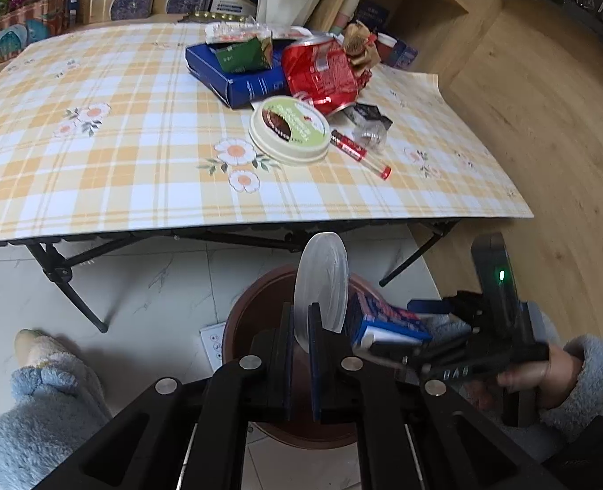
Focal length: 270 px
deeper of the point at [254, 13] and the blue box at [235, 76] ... the point at [254, 13]
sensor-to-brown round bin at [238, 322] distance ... 12.5in
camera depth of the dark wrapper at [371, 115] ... 13.8in
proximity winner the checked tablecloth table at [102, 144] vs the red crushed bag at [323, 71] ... the checked tablecloth table
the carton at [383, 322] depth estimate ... 9.5in
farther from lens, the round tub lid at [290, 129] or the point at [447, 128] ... the point at [447, 128]
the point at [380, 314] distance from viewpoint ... 10.2in
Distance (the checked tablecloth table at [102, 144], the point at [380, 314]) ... 12.4in
